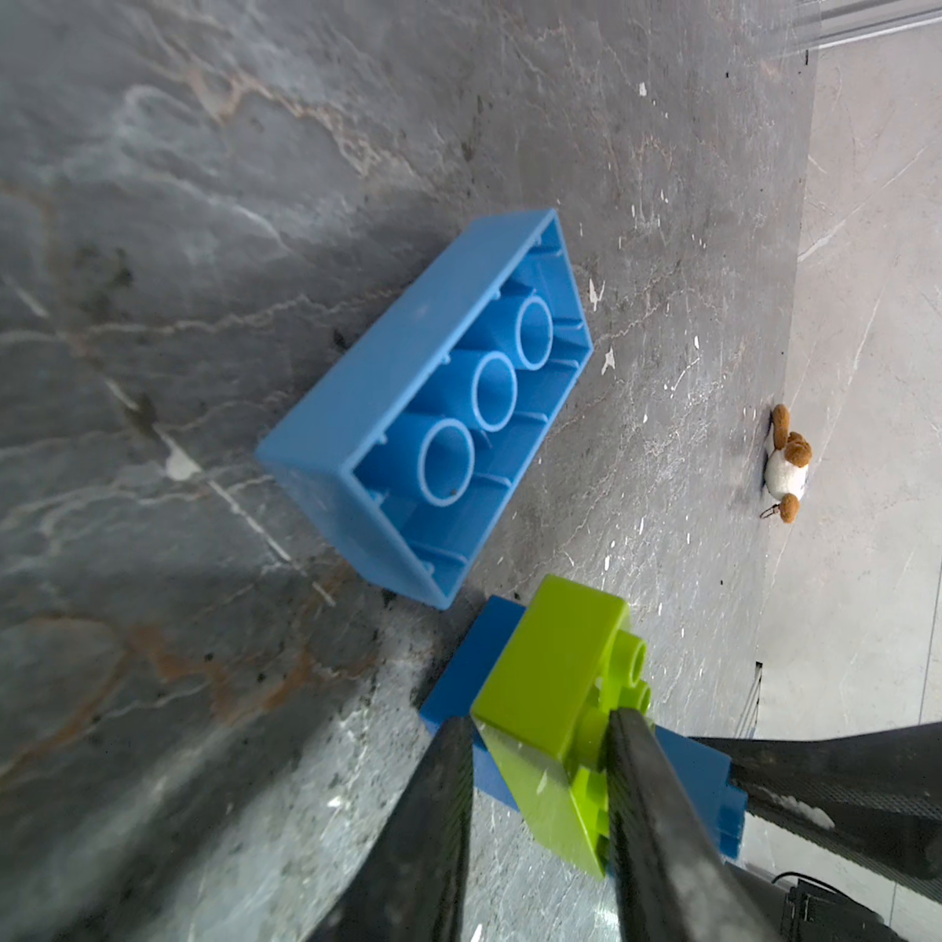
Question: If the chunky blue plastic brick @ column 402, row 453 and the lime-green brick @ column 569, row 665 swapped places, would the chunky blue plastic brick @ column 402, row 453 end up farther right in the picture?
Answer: Yes

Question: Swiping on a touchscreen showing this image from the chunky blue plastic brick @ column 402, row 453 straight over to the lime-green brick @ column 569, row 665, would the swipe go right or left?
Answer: Right

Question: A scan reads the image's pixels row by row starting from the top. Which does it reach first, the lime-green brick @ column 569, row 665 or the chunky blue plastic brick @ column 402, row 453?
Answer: The chunky blue plastic brick

